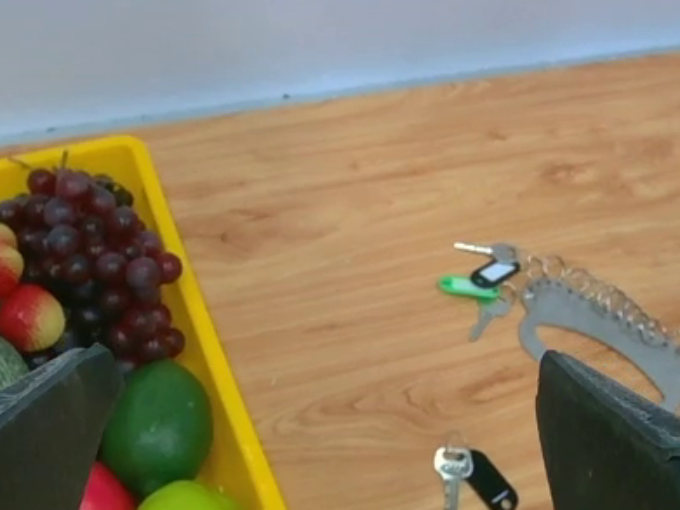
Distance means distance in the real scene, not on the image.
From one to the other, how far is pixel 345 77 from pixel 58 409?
67.3cm

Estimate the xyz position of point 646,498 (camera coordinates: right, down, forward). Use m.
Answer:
(0.040, 0.032, 0.098)

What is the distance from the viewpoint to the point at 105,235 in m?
0.480

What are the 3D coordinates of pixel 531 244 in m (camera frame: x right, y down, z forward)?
(0.160, -0.008, 0.633)

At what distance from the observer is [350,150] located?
2.273 feet

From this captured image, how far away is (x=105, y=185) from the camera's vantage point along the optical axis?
555mm

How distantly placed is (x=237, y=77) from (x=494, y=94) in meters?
0.260

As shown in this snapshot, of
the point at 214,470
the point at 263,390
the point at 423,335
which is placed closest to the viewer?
the point at 214,470

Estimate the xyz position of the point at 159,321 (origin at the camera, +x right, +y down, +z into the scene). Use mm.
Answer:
(-115, 42, 474)

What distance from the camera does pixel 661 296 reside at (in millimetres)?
608

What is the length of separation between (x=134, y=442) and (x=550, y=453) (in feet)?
1.083

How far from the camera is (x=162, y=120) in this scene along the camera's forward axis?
715mm

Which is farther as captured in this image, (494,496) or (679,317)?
(679,317)

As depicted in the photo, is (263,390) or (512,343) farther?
(512,343)

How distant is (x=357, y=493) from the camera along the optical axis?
0.473 m

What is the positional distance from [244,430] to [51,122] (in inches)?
15.94

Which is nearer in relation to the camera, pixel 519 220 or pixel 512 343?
pixel 512 343

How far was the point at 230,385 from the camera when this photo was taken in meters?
0.445

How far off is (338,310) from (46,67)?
0.335 metres

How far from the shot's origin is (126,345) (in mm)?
467

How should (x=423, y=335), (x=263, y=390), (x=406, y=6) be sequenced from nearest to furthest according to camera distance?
(x=263, y=390) < (x=423, y=335) < (x=406, y=6)

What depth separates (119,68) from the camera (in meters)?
0.673

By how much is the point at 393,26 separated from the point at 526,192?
209 millimetres
